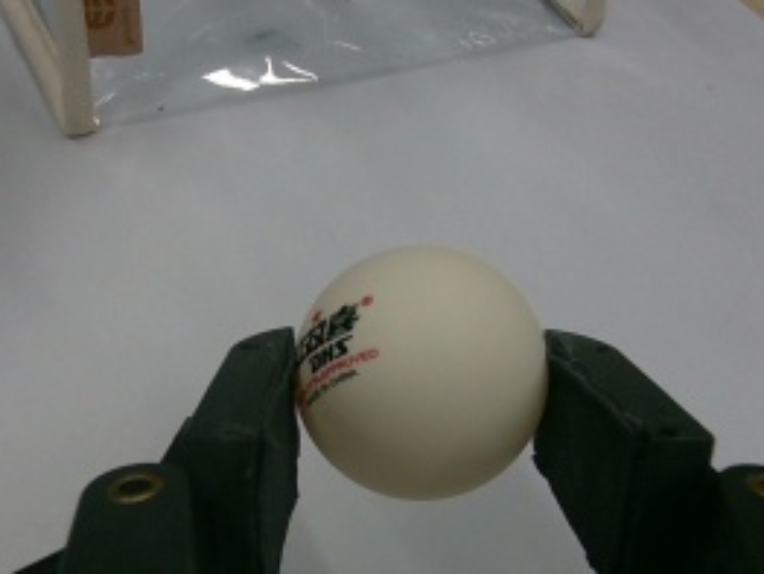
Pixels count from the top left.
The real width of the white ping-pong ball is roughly 3.1cm.
